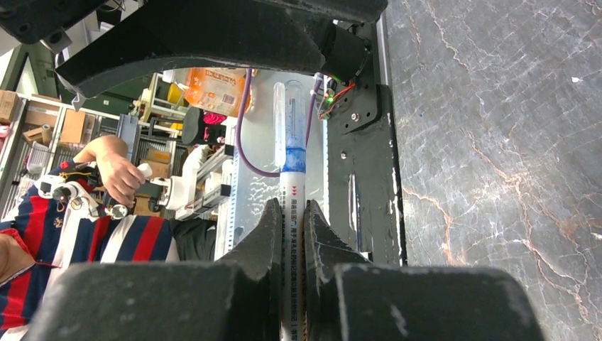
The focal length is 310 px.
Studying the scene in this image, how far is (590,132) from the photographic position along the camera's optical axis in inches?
8.15

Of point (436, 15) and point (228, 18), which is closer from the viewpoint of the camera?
point (228, 18)

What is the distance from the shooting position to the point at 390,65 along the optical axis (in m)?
0.383

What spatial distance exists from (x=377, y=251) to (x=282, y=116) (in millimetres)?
256

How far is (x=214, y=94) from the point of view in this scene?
2.299 feet

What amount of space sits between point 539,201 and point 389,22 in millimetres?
281

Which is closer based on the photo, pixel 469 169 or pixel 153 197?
pixel 469 169

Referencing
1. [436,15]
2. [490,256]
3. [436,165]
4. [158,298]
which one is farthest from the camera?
[436,15]

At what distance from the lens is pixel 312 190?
470mm

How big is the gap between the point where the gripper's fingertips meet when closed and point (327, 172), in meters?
0.299

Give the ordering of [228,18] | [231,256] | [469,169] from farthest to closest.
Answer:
[469,169] → [228,18] → [231,256]

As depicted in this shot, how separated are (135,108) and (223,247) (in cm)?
430.3

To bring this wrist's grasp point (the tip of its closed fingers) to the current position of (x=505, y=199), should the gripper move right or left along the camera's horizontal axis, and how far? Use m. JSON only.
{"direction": "right", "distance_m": 0.166}

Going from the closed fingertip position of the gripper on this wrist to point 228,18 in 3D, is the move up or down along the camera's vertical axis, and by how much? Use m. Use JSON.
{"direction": "up", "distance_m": 0.092}

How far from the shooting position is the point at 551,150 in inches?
8.82

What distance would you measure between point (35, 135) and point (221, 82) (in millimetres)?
3207

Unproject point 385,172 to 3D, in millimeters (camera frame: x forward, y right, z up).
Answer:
(356, 99, -1)

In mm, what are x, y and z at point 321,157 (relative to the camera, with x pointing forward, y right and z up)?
(465, 34, 21)

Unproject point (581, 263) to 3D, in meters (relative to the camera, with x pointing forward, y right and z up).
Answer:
(0.199, 0.185, -0.060)

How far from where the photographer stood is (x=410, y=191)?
322 mm

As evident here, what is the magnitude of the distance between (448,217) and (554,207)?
0.081 m

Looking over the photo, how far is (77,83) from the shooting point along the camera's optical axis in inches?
5.03

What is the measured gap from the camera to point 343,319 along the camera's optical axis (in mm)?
31

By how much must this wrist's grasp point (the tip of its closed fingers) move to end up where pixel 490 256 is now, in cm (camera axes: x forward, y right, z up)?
(9.6, 15.6, -5.1)

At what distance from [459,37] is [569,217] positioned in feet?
0.634

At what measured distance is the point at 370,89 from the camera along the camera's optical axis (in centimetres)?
38.8

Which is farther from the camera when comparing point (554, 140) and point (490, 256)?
point (490, 256)
